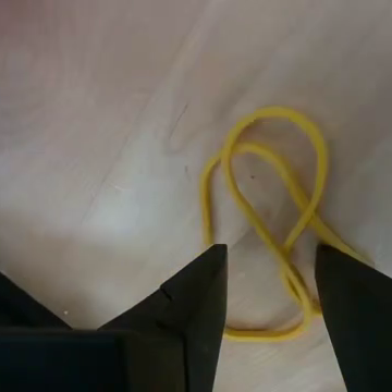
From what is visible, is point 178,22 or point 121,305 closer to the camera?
point 178,22

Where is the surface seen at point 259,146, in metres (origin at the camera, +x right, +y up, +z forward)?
(0.017, 0.013, 0.093)

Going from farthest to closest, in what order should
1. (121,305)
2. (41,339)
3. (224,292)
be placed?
(121,305) > (224,292) > (41,339)

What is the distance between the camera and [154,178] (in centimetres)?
11.1

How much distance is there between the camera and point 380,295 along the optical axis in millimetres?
68

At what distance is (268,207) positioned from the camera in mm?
100

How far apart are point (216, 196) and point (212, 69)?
0.117ft

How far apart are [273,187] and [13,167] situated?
0.305 ft

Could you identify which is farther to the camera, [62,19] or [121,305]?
[121,305]

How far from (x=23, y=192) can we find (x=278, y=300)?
0.099 metres

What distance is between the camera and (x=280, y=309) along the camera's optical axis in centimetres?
11.4

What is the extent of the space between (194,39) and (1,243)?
119mm

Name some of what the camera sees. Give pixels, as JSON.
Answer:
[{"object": "yellow rubber band", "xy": [269, 219]}]

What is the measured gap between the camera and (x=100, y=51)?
0.099m

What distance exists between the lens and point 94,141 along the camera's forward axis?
11.3 centimetres

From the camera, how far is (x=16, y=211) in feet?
0.467

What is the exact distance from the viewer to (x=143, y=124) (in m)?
0.104

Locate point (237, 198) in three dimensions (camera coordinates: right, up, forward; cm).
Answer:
(1.2, -0.1, 10.1)
